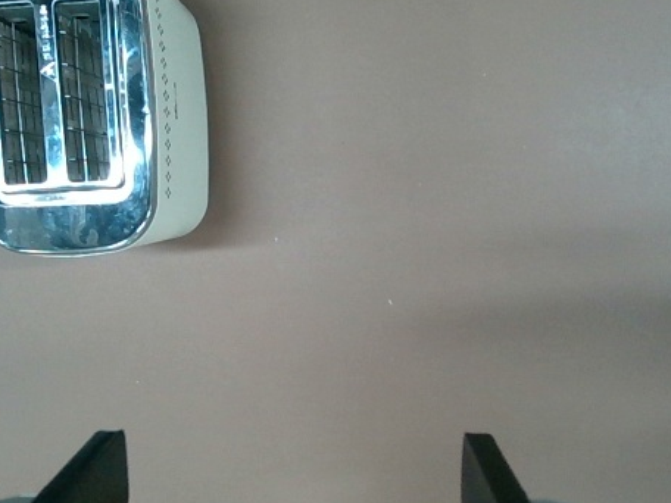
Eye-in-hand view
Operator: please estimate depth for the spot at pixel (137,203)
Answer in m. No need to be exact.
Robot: 0.45
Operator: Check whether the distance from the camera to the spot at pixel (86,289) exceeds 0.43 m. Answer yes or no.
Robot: yes
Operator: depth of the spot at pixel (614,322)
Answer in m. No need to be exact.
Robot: 0.61
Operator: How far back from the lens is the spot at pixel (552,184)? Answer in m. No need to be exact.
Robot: 0.60
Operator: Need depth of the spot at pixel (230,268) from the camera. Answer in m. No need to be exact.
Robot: 0.63
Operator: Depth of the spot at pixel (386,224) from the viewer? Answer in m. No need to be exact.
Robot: 0.61
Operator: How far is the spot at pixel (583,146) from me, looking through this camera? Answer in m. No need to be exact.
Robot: 0.60
